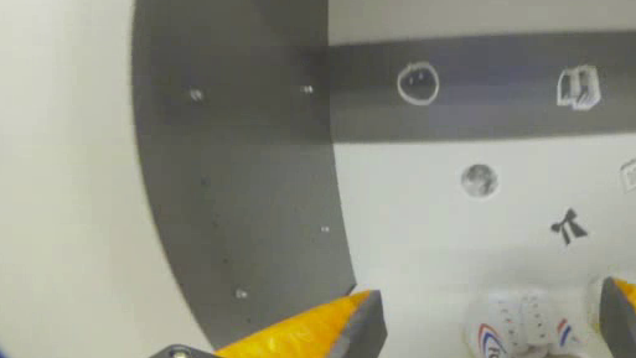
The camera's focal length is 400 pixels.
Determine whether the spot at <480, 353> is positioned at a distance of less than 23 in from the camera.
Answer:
yes
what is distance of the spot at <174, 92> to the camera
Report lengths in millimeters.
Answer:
233 mm or so.
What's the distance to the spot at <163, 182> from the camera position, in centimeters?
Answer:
It's 22.8 cm away.
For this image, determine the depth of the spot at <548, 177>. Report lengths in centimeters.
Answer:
36.2 cm from the camera.
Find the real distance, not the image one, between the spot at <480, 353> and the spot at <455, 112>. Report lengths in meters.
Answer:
They're about 0.271 m apart.
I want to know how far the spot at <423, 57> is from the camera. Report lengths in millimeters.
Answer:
It's about 380 mm away.
